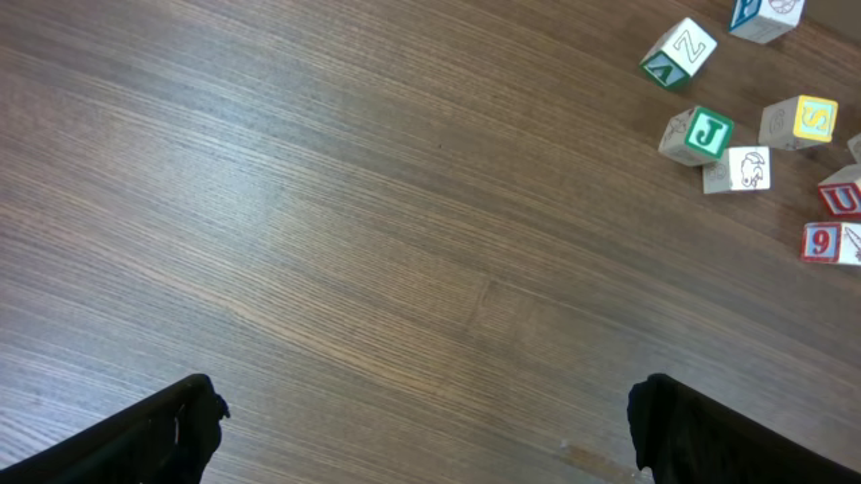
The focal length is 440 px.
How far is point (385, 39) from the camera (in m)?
0.319
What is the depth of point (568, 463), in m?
0.330
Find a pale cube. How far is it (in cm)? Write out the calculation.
Location: (674, 59)
Opposite edges: (661, 39), (696, 70)
Span in the image = sqrt((696 - 661)^2 + (70 - 39)^2) = 47 px
Real span ≈ 3.3 cm
Distance from the camera = focal length * real span / span in the image = 440 * 3.3 / 47 = 30.9 cm
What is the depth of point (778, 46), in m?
0.343
